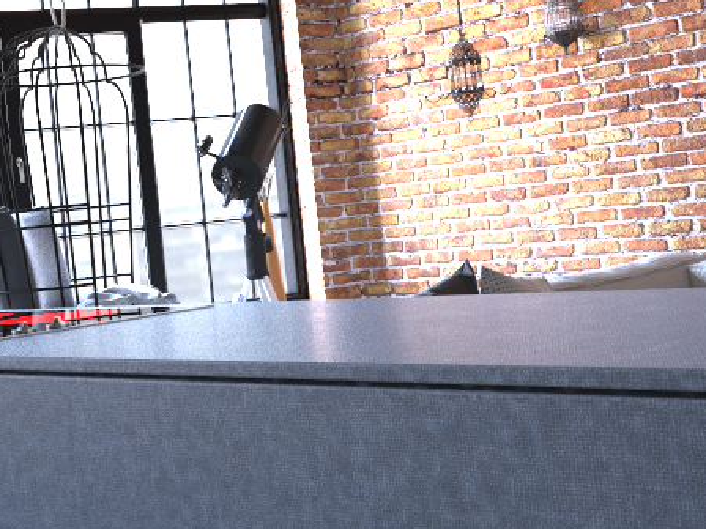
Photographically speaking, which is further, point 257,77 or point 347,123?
point 257,77

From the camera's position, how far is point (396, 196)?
6.78 metres

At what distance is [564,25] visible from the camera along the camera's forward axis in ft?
18.8

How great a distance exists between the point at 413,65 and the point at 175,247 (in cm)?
3804

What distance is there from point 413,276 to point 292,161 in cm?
89

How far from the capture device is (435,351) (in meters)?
1.36

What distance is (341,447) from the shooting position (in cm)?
136

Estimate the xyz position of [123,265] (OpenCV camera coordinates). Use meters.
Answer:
(-7.13, 0.00, 43.93)

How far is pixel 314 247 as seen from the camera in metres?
6.96

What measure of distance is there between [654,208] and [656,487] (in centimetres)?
469

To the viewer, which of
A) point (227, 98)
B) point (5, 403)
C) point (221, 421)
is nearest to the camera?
point (221, 421)

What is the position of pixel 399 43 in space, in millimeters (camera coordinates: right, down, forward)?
(223, -1062, 6642)

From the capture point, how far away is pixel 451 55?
5945mm

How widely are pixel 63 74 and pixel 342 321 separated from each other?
141 feet

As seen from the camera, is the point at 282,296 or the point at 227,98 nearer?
the point at 282,296

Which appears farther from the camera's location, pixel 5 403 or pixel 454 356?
pixel 5 403

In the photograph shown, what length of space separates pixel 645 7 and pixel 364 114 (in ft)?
5.73

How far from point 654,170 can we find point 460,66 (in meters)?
0.94

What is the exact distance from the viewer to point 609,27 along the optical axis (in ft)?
18.8

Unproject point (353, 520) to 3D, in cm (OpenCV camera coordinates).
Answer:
(0, 24, 136)

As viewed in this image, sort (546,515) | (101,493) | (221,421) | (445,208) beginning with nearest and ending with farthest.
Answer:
1. (546,515)
2. (221,421)
3. (101,493)
4. (445,208)

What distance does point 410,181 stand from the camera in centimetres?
669

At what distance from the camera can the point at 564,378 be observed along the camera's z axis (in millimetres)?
1145
